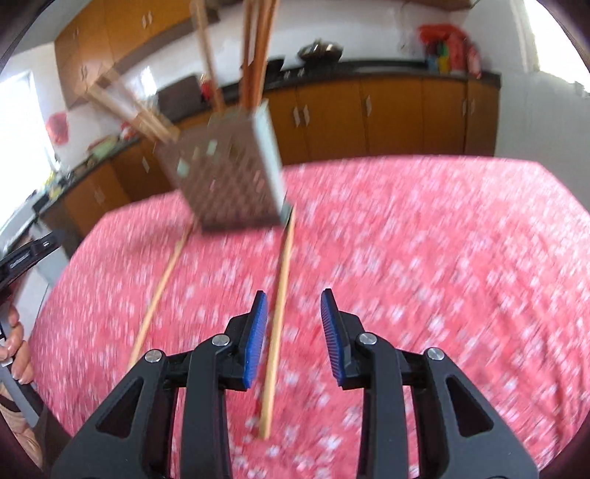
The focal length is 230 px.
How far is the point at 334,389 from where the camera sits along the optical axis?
5.20 inches

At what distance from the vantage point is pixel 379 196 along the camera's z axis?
0.954 ft

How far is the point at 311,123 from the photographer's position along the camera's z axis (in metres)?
1.220

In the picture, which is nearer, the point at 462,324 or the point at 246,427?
the point at 246,427

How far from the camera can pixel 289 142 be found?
1.302 m

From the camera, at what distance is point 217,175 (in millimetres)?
236

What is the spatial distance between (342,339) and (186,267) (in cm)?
23.6

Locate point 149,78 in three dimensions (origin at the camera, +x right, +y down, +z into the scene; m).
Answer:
(-1.292, -1.442, 1.333)

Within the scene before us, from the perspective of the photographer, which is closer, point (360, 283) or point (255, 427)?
point (255, 427)

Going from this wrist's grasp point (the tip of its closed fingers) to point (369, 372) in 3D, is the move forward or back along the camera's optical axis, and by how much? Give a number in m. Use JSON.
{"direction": "back", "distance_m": 0.065}

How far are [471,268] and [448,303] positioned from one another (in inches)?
2.06

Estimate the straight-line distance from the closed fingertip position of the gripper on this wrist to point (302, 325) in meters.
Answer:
0.058

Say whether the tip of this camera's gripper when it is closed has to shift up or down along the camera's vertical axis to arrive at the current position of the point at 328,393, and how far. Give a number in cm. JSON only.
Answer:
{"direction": "down", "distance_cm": 7.0}

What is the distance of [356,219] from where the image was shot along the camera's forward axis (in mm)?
264

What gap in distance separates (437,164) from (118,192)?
199.7cm

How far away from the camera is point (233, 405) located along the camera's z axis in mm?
132

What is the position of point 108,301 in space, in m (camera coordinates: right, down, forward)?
(-0.266, 0.089, 0.236)

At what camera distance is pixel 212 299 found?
214 millimetres

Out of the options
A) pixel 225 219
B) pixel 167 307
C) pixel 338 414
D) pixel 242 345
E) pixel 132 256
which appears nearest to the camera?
pixel 242 345

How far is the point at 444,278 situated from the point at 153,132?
0.326 metres

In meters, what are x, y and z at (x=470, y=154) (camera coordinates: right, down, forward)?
(1.324, -0.639, 1.241)

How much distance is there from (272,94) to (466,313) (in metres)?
1.333

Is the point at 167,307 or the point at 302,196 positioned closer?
the point at 167,307

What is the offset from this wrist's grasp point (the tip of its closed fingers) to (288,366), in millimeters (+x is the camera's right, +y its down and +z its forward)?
(-6, 59, 23)

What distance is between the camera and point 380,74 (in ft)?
3.230

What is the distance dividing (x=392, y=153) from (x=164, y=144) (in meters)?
1.442

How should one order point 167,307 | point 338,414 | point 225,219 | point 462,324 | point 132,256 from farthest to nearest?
point 132,256 → point 225,219 → point 167,307 → point 462,324 → point 338,414
